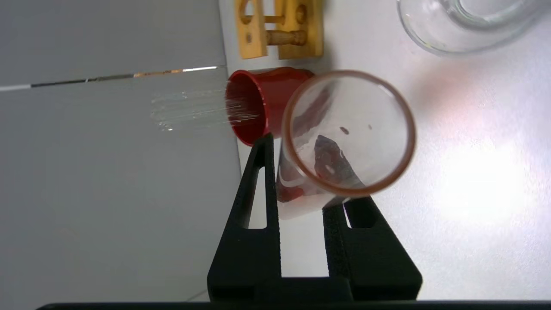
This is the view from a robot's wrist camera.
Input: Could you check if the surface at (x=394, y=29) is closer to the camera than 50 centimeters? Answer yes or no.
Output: yes
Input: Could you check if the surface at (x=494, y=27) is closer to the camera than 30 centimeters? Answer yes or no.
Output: yes
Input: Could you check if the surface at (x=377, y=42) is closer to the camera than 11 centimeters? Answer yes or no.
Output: no
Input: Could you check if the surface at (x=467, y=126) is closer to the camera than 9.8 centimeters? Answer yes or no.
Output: no
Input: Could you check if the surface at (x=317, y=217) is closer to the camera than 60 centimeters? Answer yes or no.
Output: yes
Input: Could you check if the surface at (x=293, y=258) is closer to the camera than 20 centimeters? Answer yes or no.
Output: no
